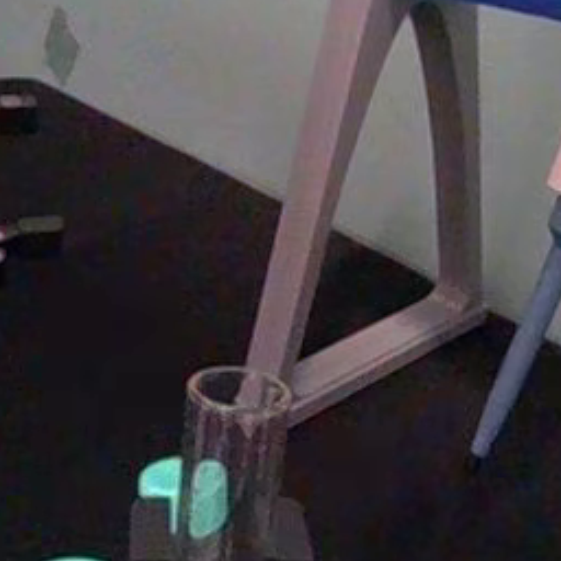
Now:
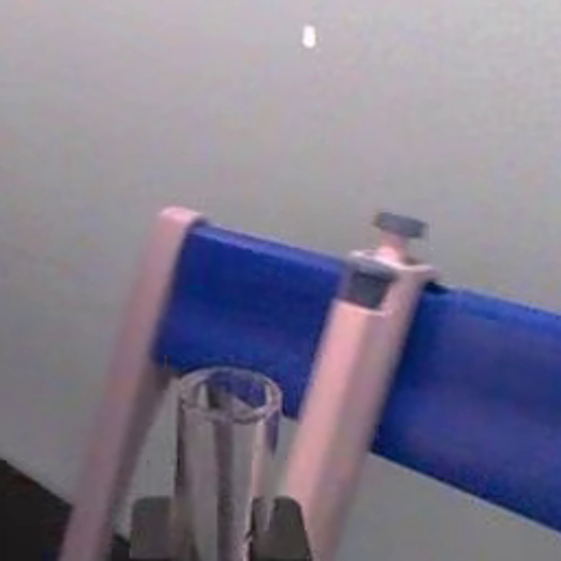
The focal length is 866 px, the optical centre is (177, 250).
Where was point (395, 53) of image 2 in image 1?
out of view
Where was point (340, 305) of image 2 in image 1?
out of view
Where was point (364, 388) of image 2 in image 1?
out of view
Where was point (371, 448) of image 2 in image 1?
out of view
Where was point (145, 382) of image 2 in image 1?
[377, 10]
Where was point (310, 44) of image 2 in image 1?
out of view
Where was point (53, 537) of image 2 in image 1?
[254, 227]
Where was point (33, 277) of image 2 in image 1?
out of view
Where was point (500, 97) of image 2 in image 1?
out of view
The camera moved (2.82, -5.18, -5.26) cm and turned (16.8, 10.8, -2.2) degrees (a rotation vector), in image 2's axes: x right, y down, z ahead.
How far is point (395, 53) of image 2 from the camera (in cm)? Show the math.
Same point in image 1: out of view, so can't triangulate
Estimated depth ≈ 44.0 cm
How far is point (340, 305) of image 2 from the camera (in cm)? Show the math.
Same point in image 1: out of view, so can't triangulate
Estimated depth ≈ 30.7 cm
